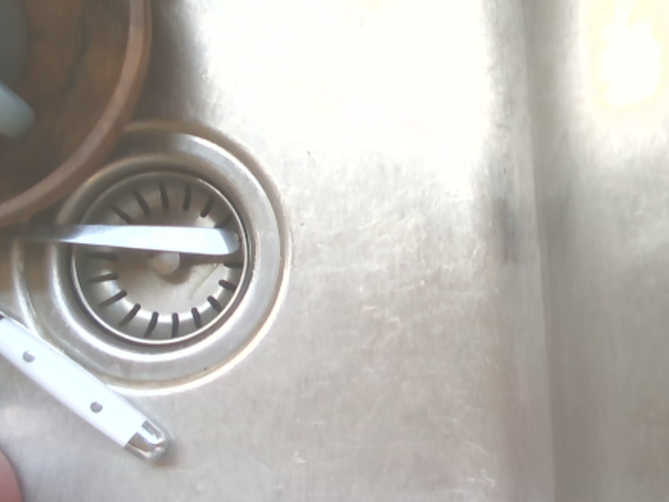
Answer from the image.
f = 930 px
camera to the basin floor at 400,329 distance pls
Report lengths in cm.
38.7 centimeters
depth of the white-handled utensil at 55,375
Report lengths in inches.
15.2 inches
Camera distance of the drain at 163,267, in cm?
39.6 centimeters
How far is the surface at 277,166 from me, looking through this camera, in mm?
392 millimeters
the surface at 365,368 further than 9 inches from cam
Yes
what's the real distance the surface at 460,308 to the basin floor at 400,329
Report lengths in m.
0.027 meters
